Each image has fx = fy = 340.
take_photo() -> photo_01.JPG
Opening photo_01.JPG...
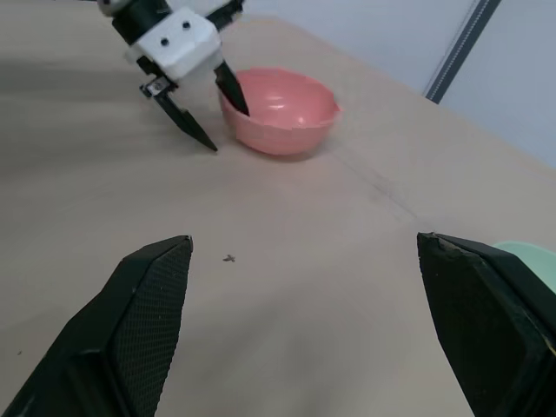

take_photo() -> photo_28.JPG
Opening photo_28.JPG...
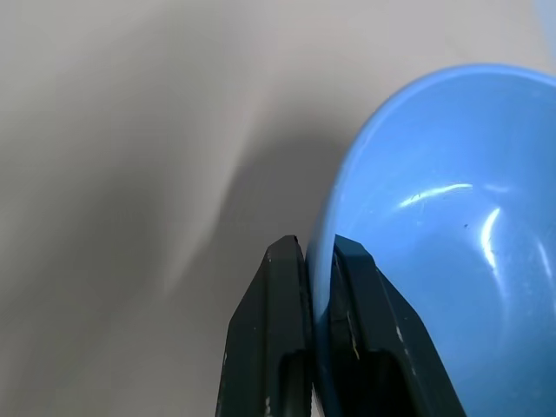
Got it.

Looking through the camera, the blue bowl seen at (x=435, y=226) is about 133 mm away.
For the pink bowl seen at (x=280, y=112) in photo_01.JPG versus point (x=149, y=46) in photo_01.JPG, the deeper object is the pink bowl seen at (x=280, y=112) in photo_01.JPG.
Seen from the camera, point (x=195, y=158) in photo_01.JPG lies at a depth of 335 mm.
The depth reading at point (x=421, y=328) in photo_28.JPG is 63 mm.
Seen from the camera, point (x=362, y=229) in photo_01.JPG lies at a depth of 324 mm.
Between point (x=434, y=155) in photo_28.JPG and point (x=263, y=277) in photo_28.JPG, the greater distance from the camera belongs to point (x=434, y=155) in photo_28.JPG.
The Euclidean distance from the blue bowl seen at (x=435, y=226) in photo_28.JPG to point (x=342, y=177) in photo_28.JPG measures 75 mm.
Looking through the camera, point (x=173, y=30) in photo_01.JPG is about 258 mm away.
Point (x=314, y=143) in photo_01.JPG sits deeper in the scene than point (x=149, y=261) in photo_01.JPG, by 295 mm.
